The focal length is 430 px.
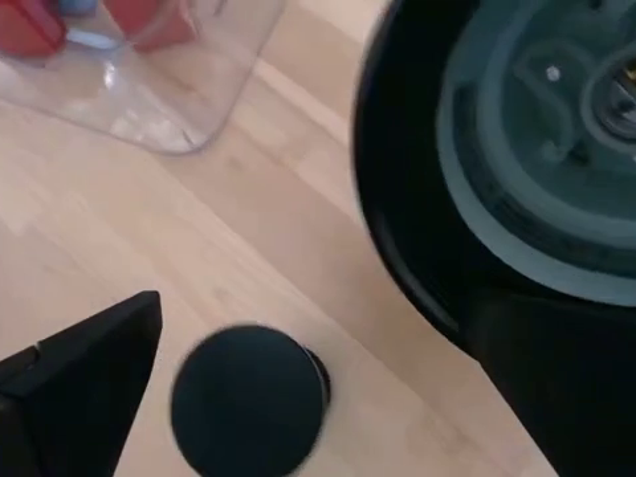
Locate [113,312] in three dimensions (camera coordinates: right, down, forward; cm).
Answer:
(-4.4, 1.6, 8.8)

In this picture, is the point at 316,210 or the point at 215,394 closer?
the point at 215,394

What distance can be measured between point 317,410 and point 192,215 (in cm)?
15.7

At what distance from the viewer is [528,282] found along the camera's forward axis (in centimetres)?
12.4

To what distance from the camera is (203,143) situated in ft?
0.847

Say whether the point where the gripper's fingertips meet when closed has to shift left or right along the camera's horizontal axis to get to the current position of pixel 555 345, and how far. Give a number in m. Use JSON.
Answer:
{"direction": "right", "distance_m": 0.042}

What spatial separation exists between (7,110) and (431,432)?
32.8cm

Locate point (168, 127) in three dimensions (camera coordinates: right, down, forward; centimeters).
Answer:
(-9.4, -7.0, 26.2)

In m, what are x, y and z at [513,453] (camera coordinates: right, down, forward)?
(0.089, 0.099, 0.205)

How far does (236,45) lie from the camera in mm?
278

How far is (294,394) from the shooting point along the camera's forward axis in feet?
0.404

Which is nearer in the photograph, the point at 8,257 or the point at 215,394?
the point at 215,394

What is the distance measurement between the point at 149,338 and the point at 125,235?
6.57 inches

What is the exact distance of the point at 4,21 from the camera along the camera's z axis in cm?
25.3

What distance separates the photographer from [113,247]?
24.2 centimetres

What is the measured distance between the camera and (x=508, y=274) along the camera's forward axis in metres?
0.125

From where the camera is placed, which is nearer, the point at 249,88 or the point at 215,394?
the point at 215,394

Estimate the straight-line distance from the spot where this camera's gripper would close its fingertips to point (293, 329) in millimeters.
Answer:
120

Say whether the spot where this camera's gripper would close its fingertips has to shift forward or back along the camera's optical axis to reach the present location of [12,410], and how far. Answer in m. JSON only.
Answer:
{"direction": "back", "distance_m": 0.057}

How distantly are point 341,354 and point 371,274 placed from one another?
1.75 inches

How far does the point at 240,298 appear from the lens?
0.231 metres

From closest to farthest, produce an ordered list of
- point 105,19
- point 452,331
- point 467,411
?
point 452,331 < point 467,411 < point 105,19

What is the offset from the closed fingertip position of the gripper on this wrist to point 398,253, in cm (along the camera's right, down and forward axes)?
(2.0, -1.5, 0.5)

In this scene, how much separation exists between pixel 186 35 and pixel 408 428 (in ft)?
0.884

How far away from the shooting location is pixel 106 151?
26.1cm

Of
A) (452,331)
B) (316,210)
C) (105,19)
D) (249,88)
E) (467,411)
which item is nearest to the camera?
(452,331)

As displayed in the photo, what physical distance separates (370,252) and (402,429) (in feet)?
0.292
